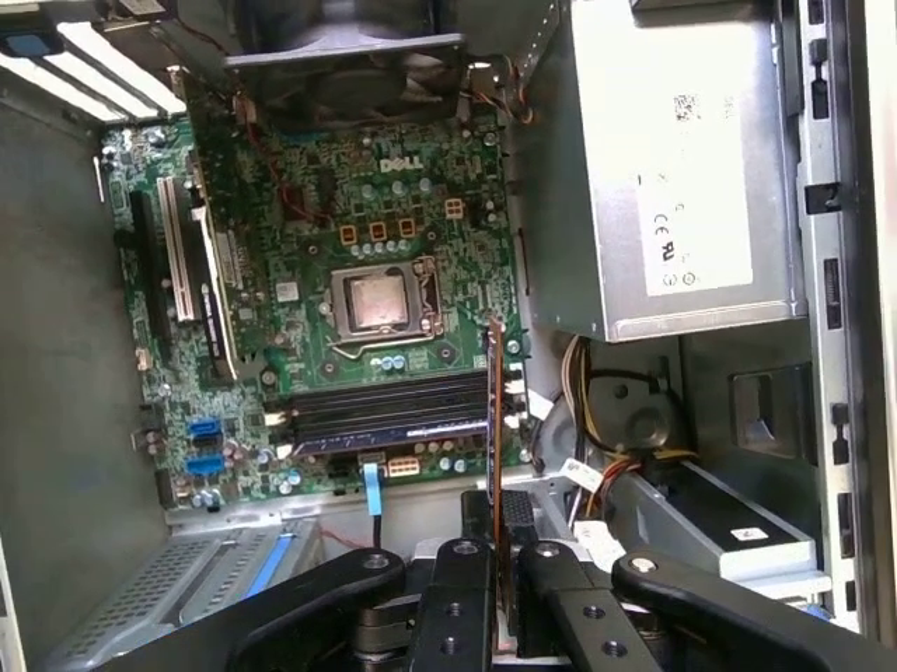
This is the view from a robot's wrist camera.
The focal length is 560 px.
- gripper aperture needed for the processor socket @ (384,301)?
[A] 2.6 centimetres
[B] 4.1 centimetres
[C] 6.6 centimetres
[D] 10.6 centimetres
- C
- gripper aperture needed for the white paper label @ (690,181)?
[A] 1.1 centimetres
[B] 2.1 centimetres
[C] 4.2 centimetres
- C
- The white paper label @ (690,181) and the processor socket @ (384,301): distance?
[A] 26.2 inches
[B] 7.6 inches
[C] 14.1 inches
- B
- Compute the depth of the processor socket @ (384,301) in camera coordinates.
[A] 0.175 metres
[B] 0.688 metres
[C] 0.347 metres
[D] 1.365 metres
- C
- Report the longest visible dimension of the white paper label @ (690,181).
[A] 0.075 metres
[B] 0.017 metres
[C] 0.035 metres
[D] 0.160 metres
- A
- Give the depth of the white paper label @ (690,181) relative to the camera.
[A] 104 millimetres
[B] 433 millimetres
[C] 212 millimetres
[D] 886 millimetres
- C
